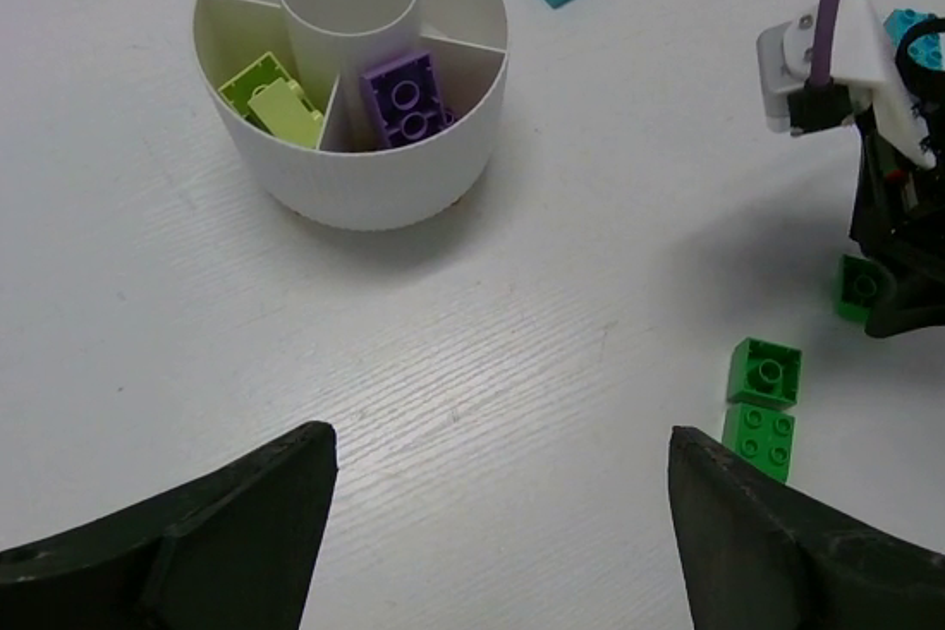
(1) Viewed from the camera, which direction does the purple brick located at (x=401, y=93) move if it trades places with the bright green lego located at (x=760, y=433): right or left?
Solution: right
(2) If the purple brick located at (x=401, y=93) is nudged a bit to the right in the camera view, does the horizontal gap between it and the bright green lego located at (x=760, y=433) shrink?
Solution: yes
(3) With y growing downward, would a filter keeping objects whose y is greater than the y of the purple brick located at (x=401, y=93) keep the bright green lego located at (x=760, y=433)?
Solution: yes
